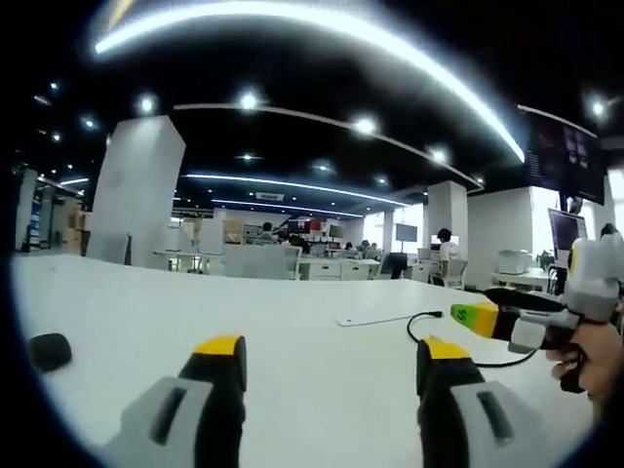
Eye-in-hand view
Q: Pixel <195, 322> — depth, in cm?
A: 36.1 cm
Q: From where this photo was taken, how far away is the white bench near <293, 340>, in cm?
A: 36.5 cm
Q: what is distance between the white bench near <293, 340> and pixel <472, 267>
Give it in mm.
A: 5867 mm
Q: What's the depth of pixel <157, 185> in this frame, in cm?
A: 197.9 cm
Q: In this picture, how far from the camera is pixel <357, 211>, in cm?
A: 611.7 cm
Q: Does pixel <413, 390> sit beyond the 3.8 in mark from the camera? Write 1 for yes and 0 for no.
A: 1
